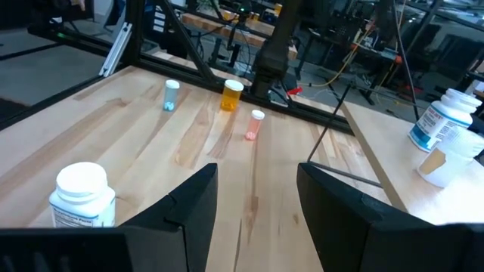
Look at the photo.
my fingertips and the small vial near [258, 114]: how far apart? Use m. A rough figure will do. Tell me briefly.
Estimated at 0.40 m.
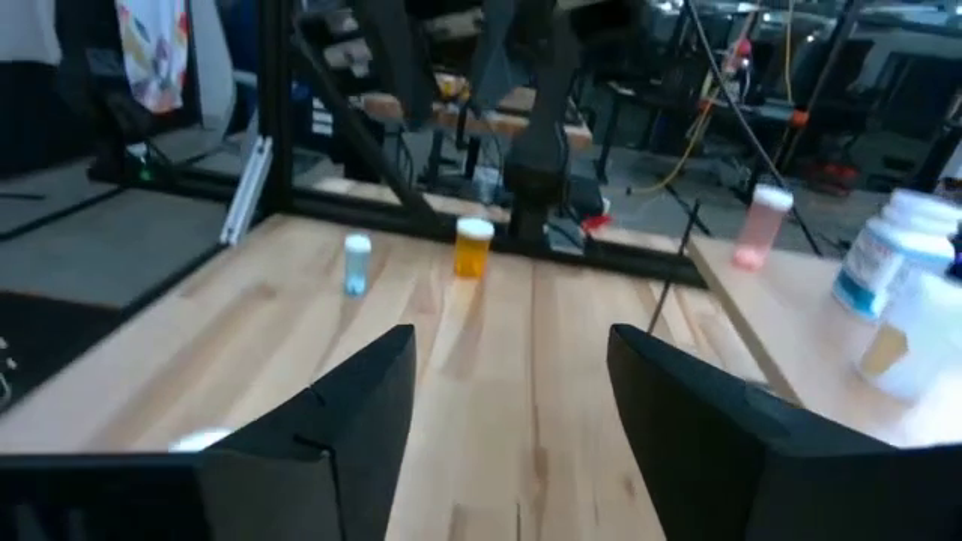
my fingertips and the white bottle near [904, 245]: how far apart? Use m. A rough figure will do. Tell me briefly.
Estimated at 0.33 m.
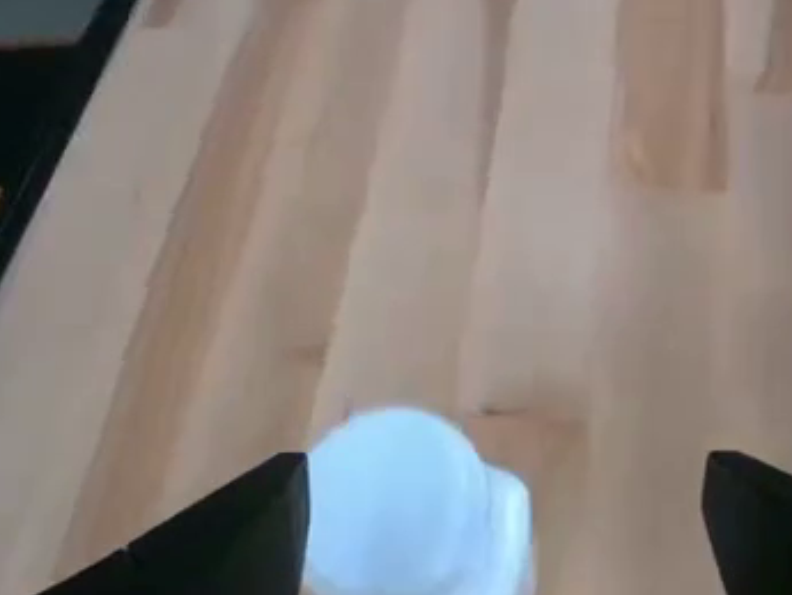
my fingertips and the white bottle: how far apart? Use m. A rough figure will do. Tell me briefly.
Estimated at 0.04 m.
